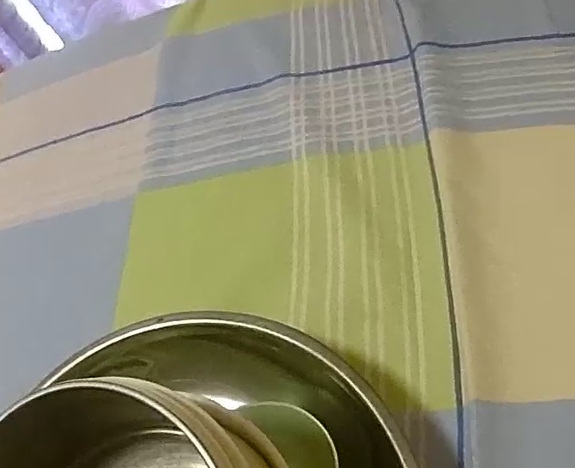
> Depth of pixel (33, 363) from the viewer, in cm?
About 34.0 cm
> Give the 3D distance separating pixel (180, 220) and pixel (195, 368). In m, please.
About 0.115 m
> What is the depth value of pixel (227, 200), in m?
About 0.360 m
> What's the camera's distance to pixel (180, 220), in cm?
About 36.3 cm
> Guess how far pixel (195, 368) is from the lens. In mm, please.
About 271 mm
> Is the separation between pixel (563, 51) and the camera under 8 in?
Nope
